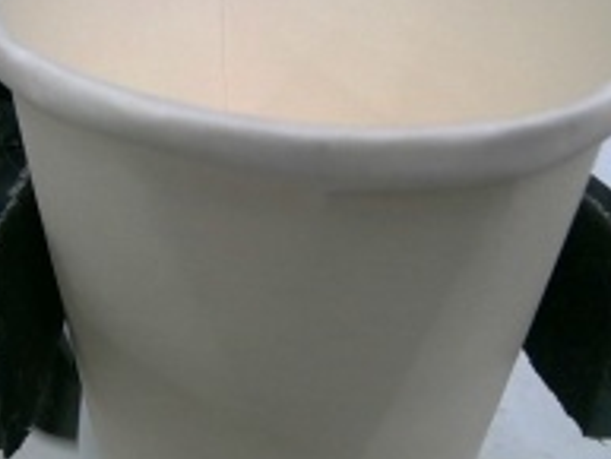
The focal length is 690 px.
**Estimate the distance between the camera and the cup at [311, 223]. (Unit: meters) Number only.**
0.053

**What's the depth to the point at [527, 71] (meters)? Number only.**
0.091

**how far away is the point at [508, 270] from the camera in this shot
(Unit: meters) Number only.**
0.065

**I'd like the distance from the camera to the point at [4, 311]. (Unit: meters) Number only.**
0.074

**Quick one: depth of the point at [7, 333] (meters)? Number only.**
0.076

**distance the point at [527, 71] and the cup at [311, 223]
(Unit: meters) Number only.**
0.051

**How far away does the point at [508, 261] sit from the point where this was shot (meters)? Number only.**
0.064

